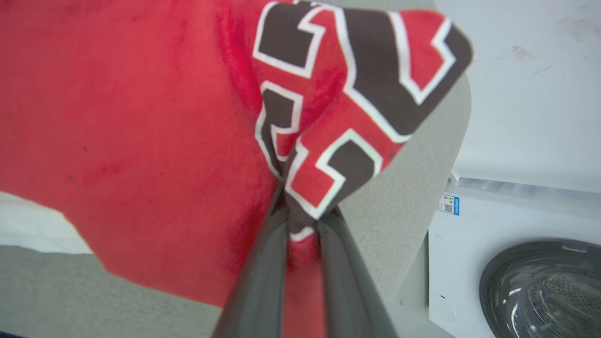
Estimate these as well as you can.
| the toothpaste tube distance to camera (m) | not in frame |
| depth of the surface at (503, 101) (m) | 0.569 |
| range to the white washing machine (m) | 0.712 |
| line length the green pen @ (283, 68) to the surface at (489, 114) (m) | not found |
